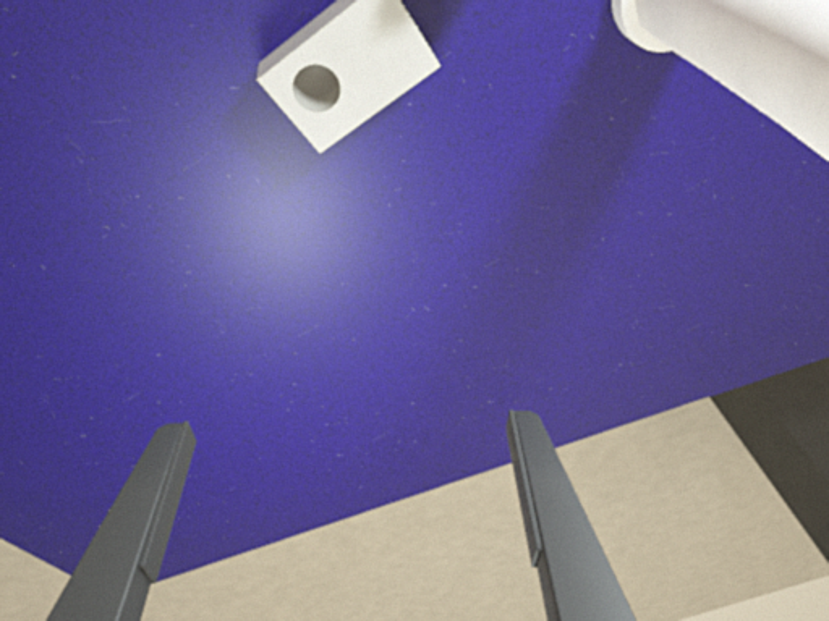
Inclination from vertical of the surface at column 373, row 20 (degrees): 90
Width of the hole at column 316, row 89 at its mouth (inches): 1.4
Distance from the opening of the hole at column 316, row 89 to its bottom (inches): 1.2
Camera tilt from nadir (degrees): 42
